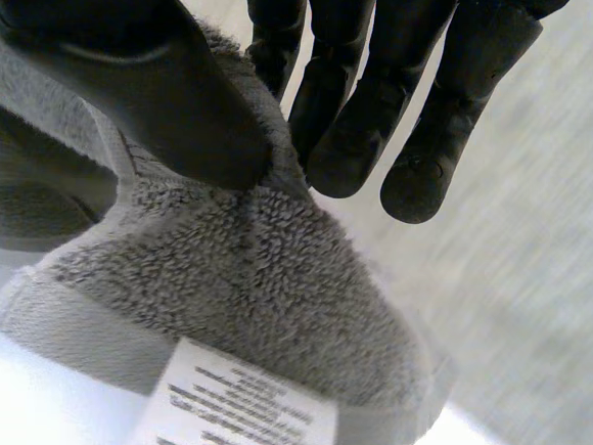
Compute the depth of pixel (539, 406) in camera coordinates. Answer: around 52.9 cm
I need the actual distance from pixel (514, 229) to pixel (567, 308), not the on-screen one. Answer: around 11.5 cm
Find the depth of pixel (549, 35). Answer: around 50.9 cm
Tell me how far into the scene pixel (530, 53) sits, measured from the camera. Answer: around 51.9 cm
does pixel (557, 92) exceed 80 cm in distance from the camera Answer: no
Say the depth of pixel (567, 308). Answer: around 51.1 cm
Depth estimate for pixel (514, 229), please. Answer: around 53.5 cm
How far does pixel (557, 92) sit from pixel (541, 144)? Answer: around 6.5 cm
